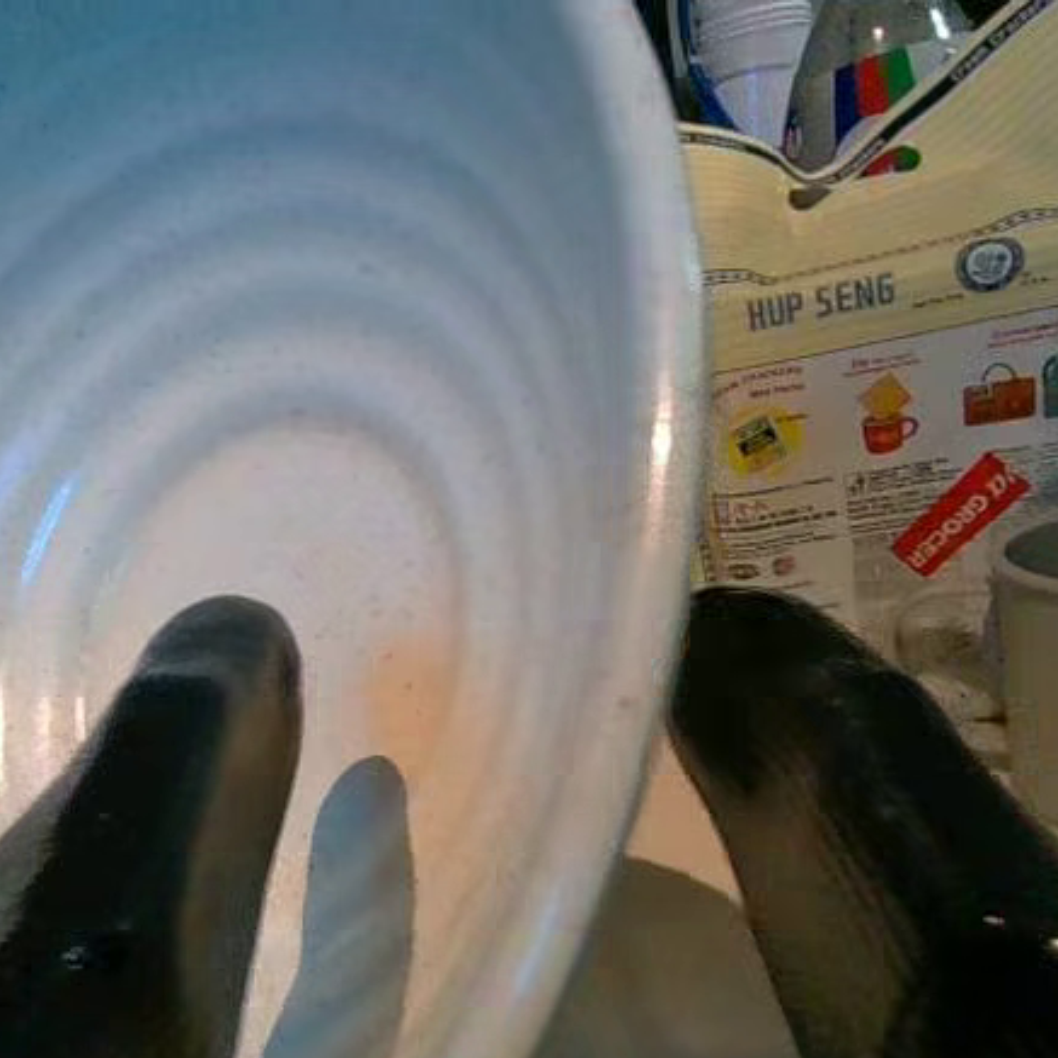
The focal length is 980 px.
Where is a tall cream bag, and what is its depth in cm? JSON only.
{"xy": [938, 303], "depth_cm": 30.6}
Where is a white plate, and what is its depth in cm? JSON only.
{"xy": [131, 308], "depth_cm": 15.6}
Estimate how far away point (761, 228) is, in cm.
34.5
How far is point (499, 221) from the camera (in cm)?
10.6
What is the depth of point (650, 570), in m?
0.059
